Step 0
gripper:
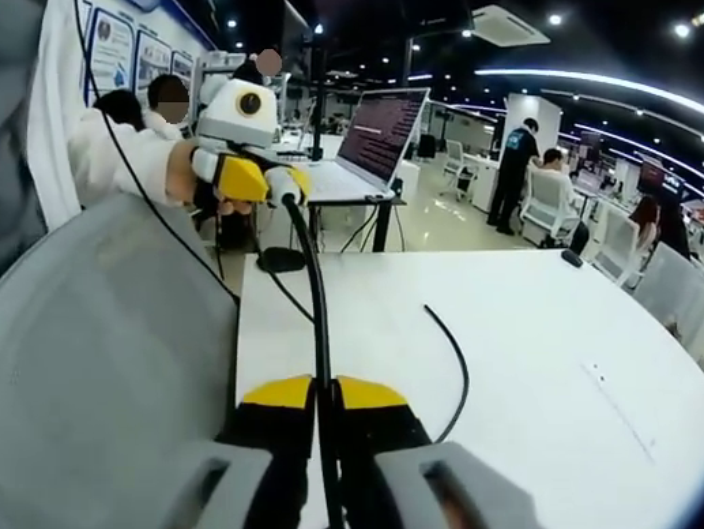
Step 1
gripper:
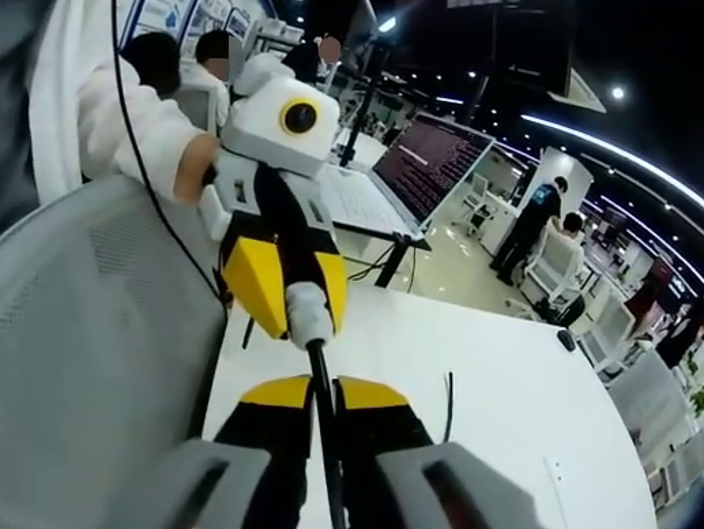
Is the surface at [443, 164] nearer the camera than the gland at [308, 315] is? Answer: no
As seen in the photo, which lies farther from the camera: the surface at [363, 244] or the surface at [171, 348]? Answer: the surface at [363, 244]
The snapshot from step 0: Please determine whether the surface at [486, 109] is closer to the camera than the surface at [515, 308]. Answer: no
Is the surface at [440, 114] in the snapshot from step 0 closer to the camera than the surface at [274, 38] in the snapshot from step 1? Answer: no
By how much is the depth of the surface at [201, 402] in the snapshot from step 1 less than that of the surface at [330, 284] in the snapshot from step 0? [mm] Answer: 250 millimetres
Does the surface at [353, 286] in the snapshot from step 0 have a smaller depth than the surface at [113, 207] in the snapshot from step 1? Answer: no
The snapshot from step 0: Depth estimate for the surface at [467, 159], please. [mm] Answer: roughly 4096 millimetres
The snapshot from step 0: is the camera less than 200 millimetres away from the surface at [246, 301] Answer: no
